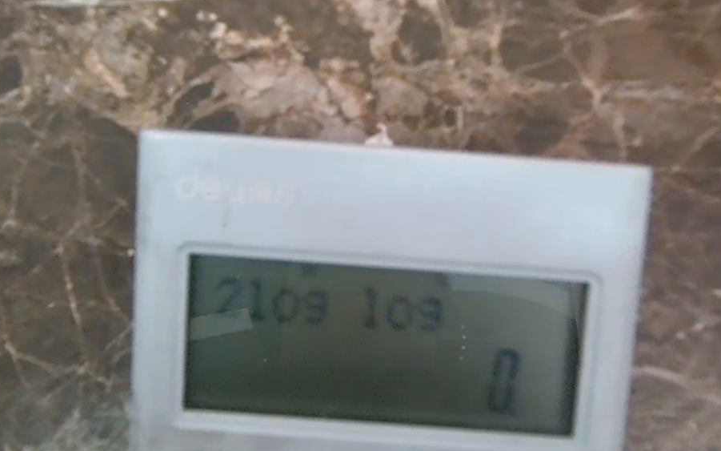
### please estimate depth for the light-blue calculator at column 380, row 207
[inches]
3.0 inches

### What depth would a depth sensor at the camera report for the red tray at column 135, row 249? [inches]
I can't spot any red tray.

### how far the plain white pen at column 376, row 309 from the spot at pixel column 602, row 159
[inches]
There isn't a plain white pen in this view.

